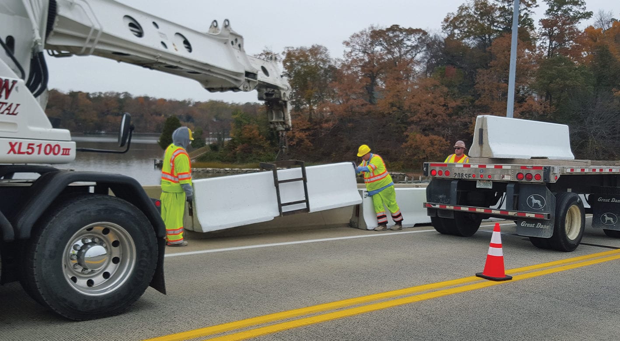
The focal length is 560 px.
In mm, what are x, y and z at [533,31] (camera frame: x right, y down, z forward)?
(19419, -12054, 48219)

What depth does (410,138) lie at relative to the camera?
132 ft

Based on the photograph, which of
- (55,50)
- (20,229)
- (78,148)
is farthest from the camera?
(55,50)

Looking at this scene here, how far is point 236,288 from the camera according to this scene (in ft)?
20.5

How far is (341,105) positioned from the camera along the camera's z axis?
4275 centimetres

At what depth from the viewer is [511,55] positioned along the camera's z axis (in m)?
17.5

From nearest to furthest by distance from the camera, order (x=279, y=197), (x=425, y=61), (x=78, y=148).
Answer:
(x=78, y=148), (x=279, y=197), (x=425, y=61)

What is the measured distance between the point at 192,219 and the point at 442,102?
32638mm

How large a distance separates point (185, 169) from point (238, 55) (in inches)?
94.0

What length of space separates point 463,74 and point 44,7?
47096mm

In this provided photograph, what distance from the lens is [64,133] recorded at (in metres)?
4.80

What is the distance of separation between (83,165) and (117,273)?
4.12 meters

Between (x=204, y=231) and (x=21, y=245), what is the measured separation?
15.6 feet

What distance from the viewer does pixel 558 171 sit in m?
9.13

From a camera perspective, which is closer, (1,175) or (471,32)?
(1,175)

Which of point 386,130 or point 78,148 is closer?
point 78,148

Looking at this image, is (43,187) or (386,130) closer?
(43,187)

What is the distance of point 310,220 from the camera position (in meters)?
11.4

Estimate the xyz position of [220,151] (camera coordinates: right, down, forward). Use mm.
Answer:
(-7598, -1579, 47188)

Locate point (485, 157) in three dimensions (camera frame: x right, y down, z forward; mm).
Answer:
(3315, -243, 10461)

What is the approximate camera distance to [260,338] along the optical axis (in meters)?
4.57

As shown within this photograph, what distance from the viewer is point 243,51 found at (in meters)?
10.1

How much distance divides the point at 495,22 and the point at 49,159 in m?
51.3
